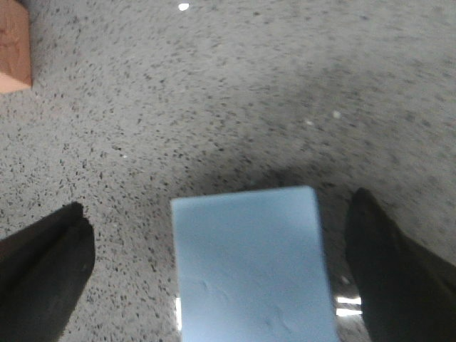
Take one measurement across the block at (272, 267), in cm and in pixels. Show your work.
Actual size ~ 5.8 cm
Endpoints: (178, 277), (323, 263)
Size in pixels = sqrt((323 - 178)**2 + (277 - 263)**2) = 146 px
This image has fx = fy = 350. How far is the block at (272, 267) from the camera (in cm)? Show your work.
Distance = focal length * actual size / size in pixels = 350 * 5.8 / 146 = 13.9 cm
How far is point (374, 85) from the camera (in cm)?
19.6
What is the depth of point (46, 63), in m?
0.242
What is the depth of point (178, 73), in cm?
22.2
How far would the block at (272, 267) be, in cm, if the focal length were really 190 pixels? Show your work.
Distance = focal length * actual size / size in pixels = 190 * 5.8 / 146 = 7.5 cm
